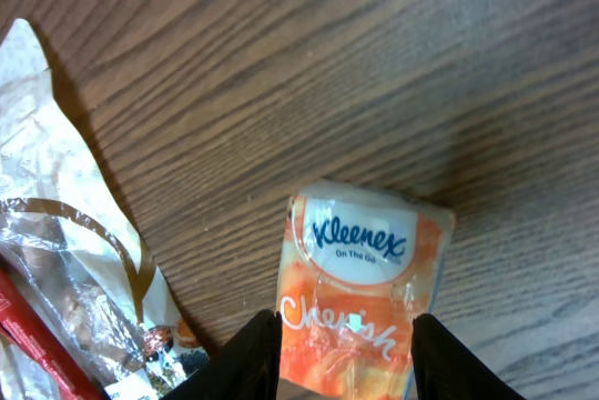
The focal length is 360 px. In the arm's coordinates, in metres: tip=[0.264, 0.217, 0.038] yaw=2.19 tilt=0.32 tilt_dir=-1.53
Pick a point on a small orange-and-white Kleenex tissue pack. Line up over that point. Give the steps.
Small orange-and-white Kleenex tissue pack: pixel (366, 238)
Where the gripper would land: (365, 296)
Error right in the picture ≈ 0.000 m
Error up in the picture ≈ 0.019 m
Picture right, in the arm's axes = (cos(yaw), sin(yaw)) = (cos(2.19), sin(2.19)) = (-0.580, 0.814)
Picture up, in the arm's axes = (-sin(yaw), cos(yaw)) = (-0.814, -0.580)
Move = error right * picture right + error up * picture up = 0.000 * (-0.580, 0.814) + 0.019 * (-0.814, -0.580) = (-0.015, -0.011) m
New position = tip + move = (0.264, 0.217) + (-0.015, -0.011) = (0.249, 0.206) m
Length of the move = sqrt((-0.015)^2 + (-0.011)^2) = 0.019 m
Lined up before moving (within 0.02 m)? 0.019 < 0.02, so yes
